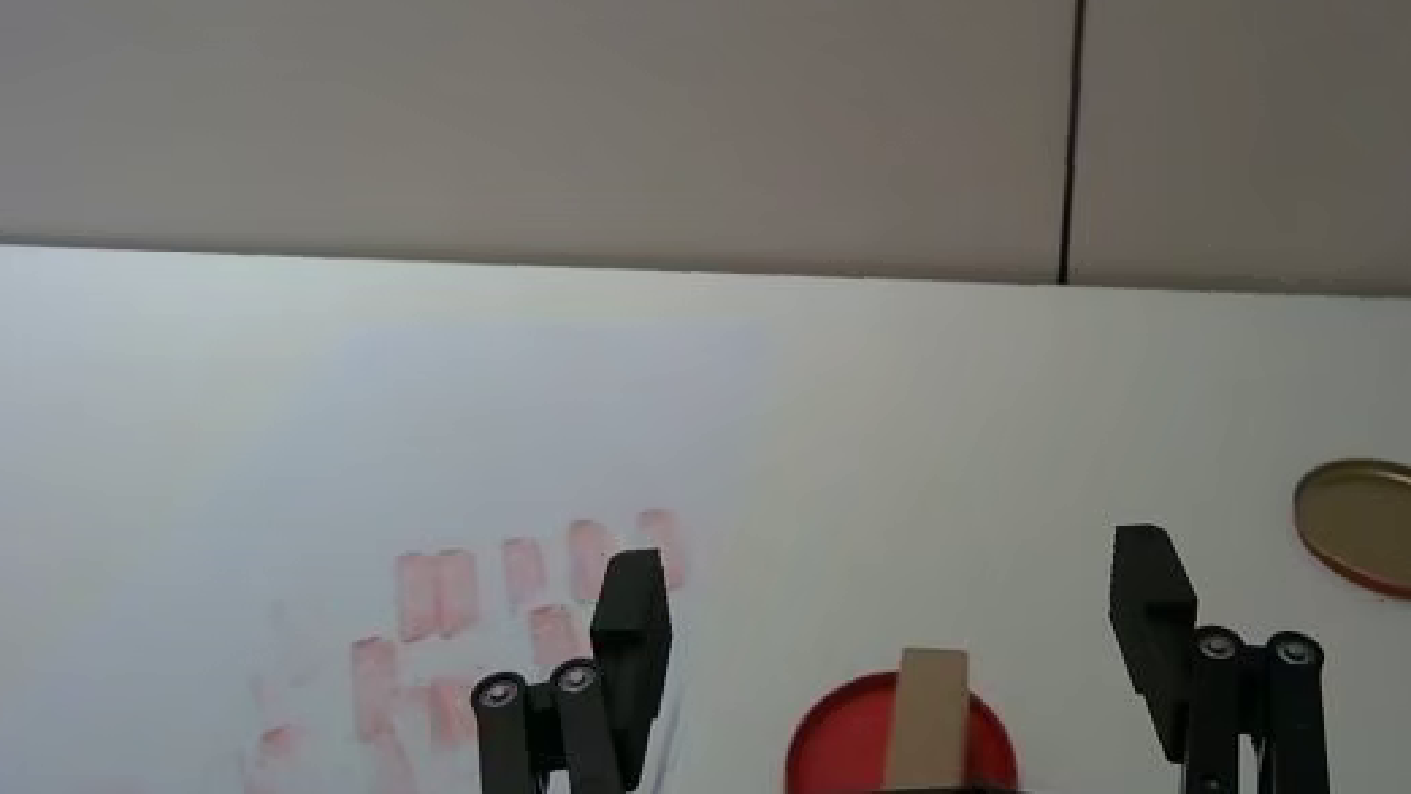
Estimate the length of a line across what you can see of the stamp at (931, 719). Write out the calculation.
Actual span ≈ 1.9 cm
Edges: (893, 717), (964, 722)
Span in pixels = √((964 - 893)² + (722 - 717)²) = 71 px
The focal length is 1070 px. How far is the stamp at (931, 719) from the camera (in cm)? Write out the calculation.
Depth = focal length × actual span / span in pixels = 1070 × 1.9 / 71 = 28.6 cm
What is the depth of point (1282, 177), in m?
0.494
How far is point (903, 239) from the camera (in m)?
0.536
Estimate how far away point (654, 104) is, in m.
0.512
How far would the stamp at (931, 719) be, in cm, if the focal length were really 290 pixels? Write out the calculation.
Depth = focal length × actual span / span in pixels = 290 × 1.9 / 71 = 7.8 cm
